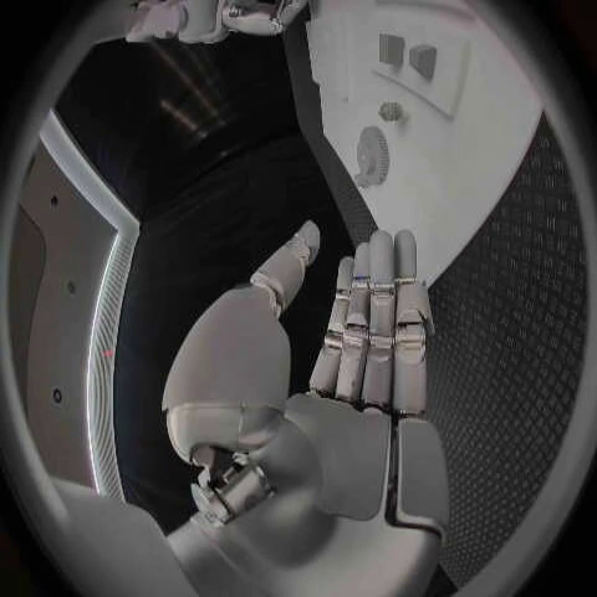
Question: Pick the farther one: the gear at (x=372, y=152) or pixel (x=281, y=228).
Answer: That's pixel (x=281, y=228).

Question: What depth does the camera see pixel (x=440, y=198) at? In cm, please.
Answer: Maybe 10.6 cm.

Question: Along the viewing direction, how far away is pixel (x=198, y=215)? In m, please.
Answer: Somewhere near 1.004 m.

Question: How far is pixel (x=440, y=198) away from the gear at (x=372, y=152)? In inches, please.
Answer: It's about 3.7 in.

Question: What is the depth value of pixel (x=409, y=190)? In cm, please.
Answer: Around 14.3 cm.

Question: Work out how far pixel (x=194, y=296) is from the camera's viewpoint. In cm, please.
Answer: That's 85.1 cm.

